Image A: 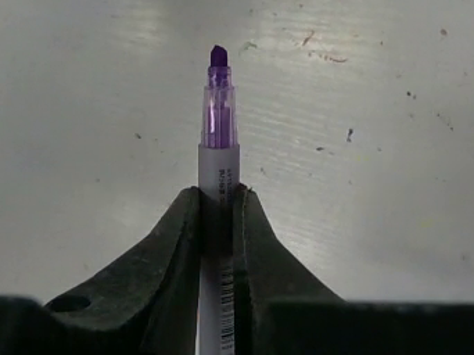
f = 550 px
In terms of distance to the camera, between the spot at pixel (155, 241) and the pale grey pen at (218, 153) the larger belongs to the pale grey pen at (218, 153).
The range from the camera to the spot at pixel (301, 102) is 27 cm.
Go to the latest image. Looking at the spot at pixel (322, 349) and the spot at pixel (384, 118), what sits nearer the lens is the spot at pixel (322, 349).
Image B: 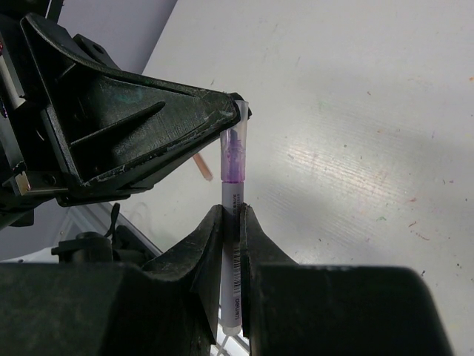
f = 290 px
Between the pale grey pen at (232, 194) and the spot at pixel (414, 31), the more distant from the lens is the spot at pixel (414, 31).
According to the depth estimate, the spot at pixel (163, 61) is 63 cm from the camera.
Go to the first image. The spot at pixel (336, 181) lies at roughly 27 cm from the camera.
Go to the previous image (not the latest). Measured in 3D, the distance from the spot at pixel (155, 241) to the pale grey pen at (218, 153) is 4 cm.
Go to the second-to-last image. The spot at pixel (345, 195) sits 26 cm from the camera.
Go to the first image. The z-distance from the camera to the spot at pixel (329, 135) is 26 cm.
